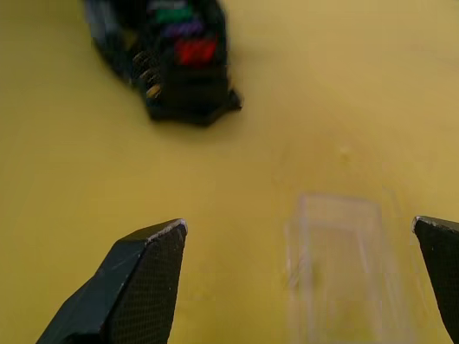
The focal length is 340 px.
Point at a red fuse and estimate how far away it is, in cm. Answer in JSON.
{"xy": [197, 51], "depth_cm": 16.9}
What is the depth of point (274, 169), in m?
0.176
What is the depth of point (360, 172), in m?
0.184
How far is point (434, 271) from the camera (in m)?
0.093
